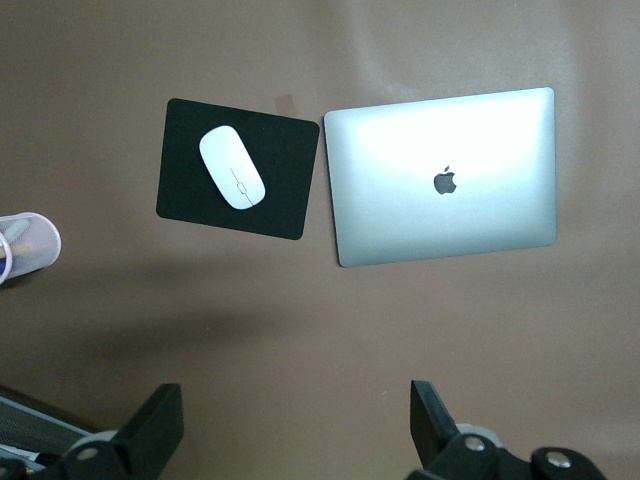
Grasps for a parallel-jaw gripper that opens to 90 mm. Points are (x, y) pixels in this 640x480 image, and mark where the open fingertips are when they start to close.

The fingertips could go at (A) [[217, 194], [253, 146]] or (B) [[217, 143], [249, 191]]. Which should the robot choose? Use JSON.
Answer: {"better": "A", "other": "too_narrow"}

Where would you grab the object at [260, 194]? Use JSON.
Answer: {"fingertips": [[208, 180], [258, 155]]}

